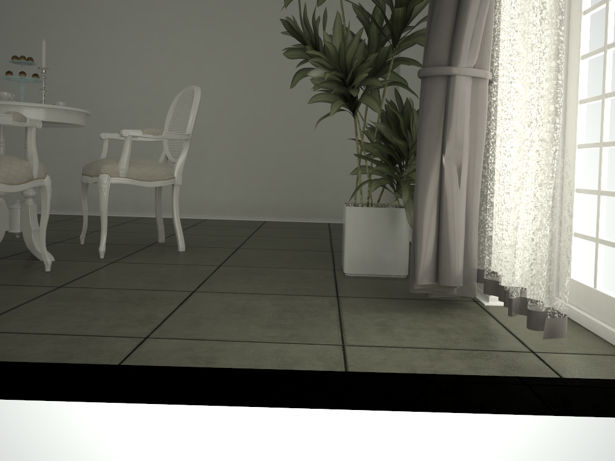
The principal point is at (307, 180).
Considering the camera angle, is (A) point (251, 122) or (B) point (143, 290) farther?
(A) point (251, 122)

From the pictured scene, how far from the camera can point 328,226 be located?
488 cm

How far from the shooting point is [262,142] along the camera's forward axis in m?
5.23

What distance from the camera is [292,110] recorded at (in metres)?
5.21

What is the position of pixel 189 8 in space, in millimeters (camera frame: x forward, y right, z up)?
(5210, -1160, 1688)

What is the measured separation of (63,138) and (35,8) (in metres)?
1.32

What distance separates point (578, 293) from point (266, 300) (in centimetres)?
120

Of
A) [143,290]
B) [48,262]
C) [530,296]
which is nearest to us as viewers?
[530,296]

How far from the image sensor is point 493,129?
6.36ft

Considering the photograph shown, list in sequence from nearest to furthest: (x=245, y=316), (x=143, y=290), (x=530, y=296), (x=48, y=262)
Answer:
(x=530, y=296) < (x=245, y=316) < (x=143, y=290) < (x=48, y=262)

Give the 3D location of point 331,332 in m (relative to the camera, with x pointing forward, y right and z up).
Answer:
(1.77, 0.08, -0.51)

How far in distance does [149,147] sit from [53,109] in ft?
8.29

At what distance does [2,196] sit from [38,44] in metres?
2.94

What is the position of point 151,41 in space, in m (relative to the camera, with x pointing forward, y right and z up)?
(5.23, -1.54, 1.37)

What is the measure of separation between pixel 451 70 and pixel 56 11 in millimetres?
4627

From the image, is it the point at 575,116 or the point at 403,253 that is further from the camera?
the point at 403,253

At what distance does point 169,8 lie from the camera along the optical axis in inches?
205

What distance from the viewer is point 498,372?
1.46m

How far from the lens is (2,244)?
339cm

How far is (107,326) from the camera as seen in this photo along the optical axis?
1.77 m

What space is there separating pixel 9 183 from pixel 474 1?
202 cm

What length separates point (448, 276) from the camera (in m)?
1.99

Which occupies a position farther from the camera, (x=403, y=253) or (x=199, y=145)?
(x=199, y=145)
